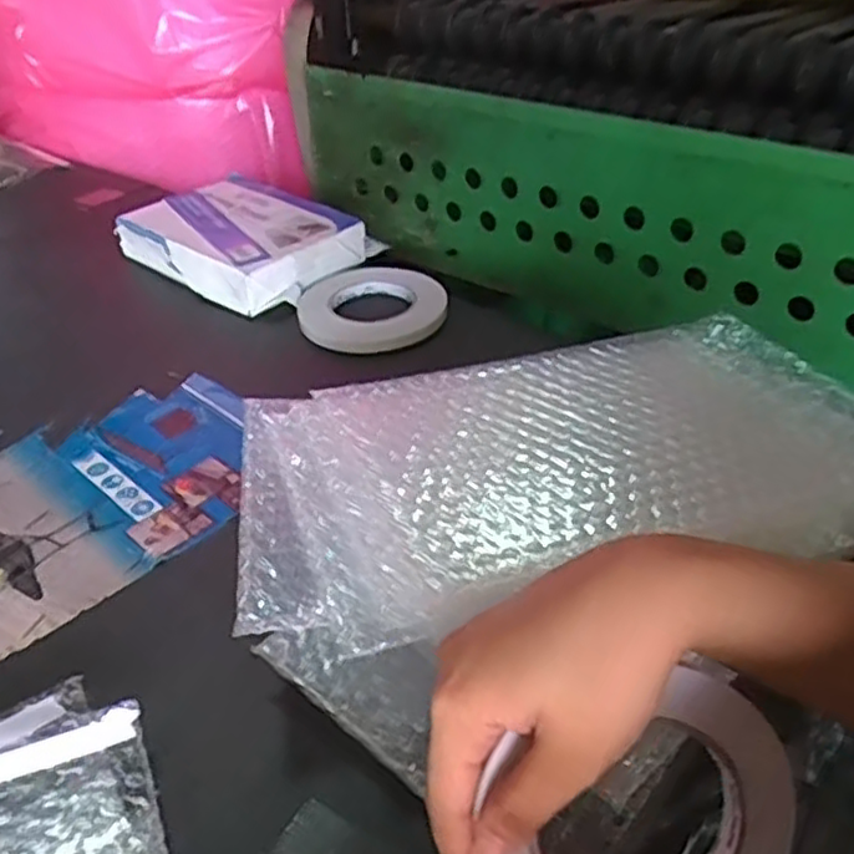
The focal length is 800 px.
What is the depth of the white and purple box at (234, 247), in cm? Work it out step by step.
Endpoints: (115, 221), (385, 248)
Actual size: about 27.3 cm
Apparent size = sqrt((385 - 115)^2 + (248 - 221)^2) = 271 px
Depth = focal length * actual size / apparent size = 800 * 27.3 / 271 = 80.6 cm
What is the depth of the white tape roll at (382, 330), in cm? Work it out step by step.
Endpoints: (296, 309), (448, 309)
Actual size: about 13.9 cm
Apparent size = 448 - 296 = 152 px
Depth = focal length * actual size / apparent size = 800 * 13.9 / 152 = 73.2 cm
